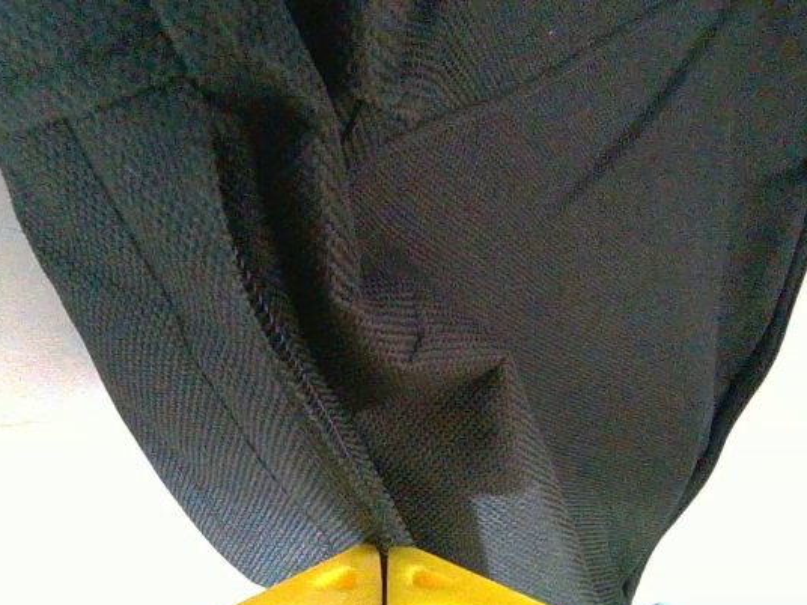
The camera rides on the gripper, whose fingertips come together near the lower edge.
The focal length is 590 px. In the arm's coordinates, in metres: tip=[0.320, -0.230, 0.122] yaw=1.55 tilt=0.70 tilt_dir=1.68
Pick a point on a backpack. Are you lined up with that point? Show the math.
Backpack: pixel (527, 256)
Where the gripper would land if lowered vertically: (337, 534)
Error right in the image ≈ 0.083 m
Error up in the image ≈ 0.032 m
Image right, in the arm's axes = (cos(yaw), sin(yaw)) = (cos(1.55), sin(1.55)) = (0.021, 1.000)
Image up, in the arm's axes = (-sin(yaw), cos(yaw)) = (-1.000, 0.021)
Move = error right * image right + error up * image up = 0.083 * (0.021, 1.000) + 0.032 * (-1.000, 0.021) = (-0.030, 0.084) m
Target = tip + move = (0.320, -0.230) + (-0.030, 0.084) = (0.290, -0.146) m
Distance to move = sqrt((-0.030)^2 + 0.084^2) = 0.089 m
Lined up (within 0.02 m)? 0.089 >= 0.02, so no
